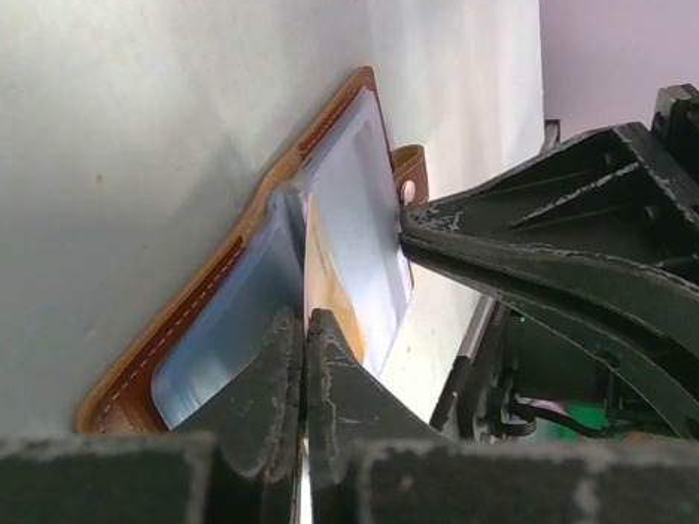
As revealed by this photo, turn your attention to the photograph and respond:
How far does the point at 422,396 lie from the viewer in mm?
314

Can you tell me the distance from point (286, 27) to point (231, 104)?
37 millimetres

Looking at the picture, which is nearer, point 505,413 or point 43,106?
point 43,106

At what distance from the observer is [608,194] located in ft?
0.698

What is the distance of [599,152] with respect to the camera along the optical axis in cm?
22.6

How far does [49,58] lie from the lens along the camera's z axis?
108 mm

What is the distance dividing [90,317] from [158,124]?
1.72 inches

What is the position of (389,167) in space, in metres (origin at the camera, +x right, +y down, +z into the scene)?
(0.014, -0.035, 0.235)

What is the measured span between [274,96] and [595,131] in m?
0.115

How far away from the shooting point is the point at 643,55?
1.983ft

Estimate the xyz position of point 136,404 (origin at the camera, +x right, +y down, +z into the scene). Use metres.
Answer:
(-0.043, 0.028, 0.126)

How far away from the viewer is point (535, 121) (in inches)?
22.15

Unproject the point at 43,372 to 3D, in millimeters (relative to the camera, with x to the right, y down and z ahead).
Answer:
(-55, 20, 112)

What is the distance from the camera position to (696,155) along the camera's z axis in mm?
204

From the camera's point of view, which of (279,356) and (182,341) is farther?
(182,341)

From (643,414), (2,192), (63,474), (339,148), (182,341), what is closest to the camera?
(63,474)

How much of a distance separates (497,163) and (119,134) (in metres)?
0.346

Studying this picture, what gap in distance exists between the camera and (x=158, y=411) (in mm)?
128

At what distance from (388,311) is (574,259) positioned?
0.232 feet

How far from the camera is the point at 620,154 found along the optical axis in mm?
218

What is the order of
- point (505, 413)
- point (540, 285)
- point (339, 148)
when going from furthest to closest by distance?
point (505, 413)
point (540, 285)
point (339, 148)

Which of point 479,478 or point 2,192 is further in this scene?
point 2,192

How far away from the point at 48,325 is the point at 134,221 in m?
0.028
